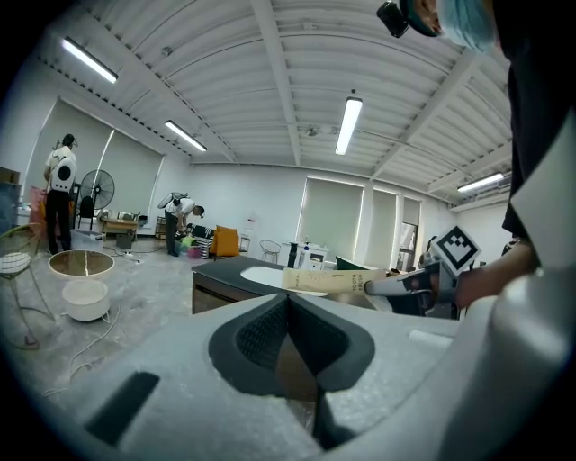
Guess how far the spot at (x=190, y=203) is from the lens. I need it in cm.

264 cm

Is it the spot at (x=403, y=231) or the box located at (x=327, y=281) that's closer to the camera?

the box located at (x=327, y=281)

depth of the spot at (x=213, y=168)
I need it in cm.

389 cm

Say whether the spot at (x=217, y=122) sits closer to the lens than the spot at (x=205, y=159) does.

yes

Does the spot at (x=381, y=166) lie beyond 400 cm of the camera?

no

